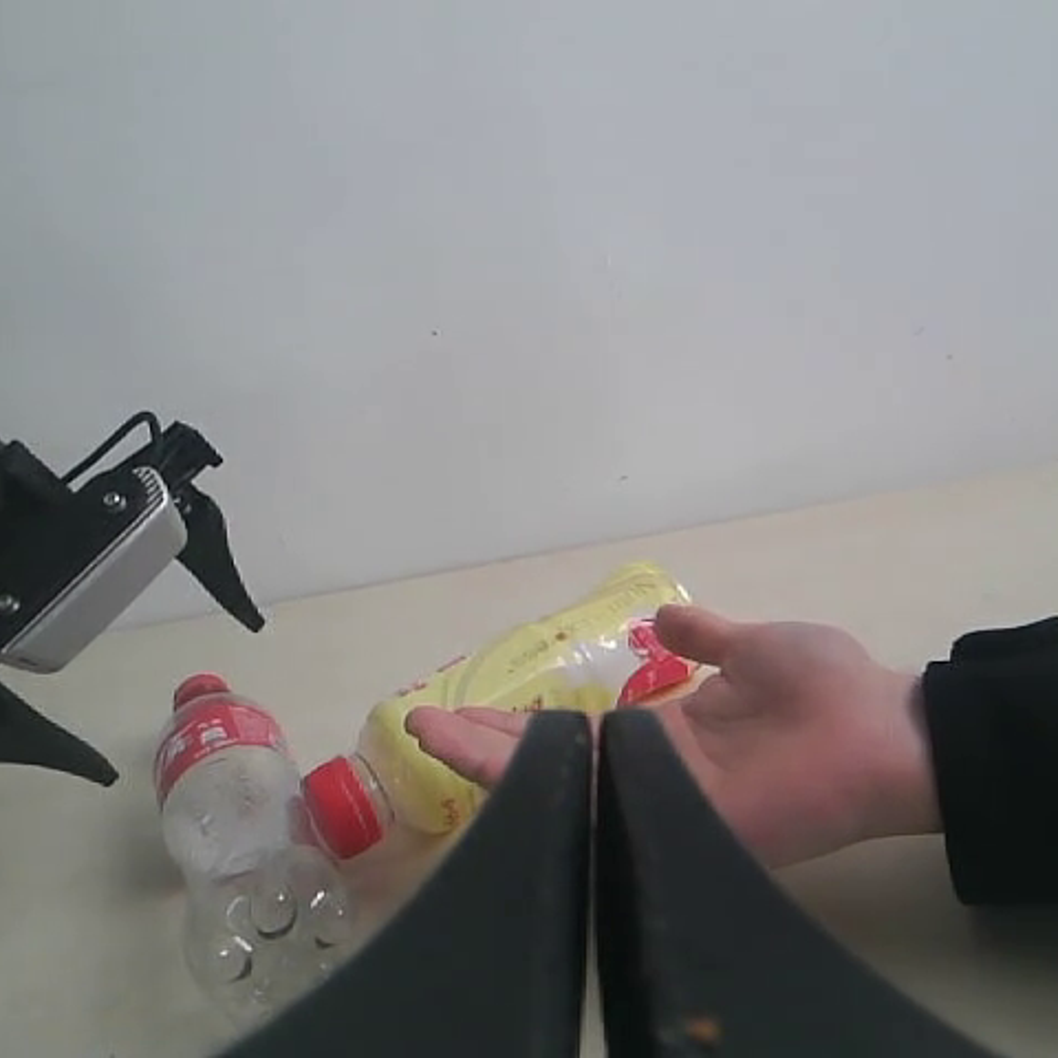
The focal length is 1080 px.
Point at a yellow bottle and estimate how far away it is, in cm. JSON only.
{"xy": [589, 660], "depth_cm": 47.3}
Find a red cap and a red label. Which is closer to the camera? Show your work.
Red cap: at (336, 794), depth ≈ 43.3 cm
Red label: at (219, 726), depth ≈ 47.7 cm
Compare the depths: 43.3 < 47.7
Closer to the camera: red cap
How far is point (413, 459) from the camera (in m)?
0.694
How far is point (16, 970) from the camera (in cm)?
45.9
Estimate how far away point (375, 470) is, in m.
0.700
